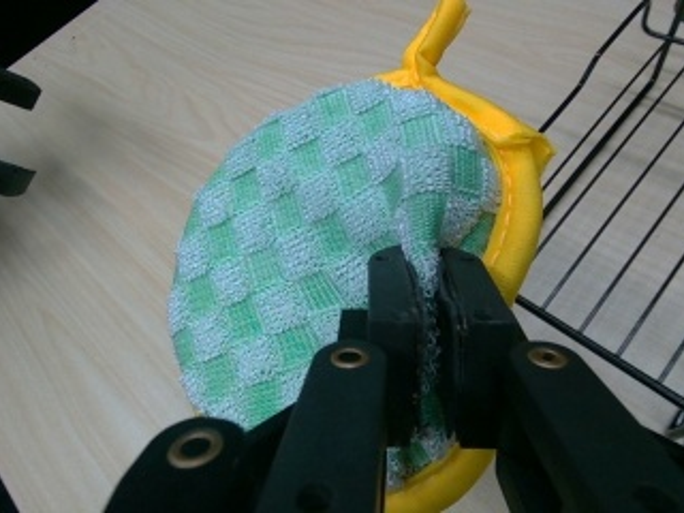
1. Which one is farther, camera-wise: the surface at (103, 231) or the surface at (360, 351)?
surface at (103, 231)
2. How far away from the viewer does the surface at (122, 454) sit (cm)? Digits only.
26.5
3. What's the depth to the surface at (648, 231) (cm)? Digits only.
23.4
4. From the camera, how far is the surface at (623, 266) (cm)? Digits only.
23.4
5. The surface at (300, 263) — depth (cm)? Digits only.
12.9
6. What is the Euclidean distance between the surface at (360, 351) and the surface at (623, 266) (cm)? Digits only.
21.8
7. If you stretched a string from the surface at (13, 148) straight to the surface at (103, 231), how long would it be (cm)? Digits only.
16.8
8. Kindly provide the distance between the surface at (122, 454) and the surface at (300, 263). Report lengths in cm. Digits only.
20.4
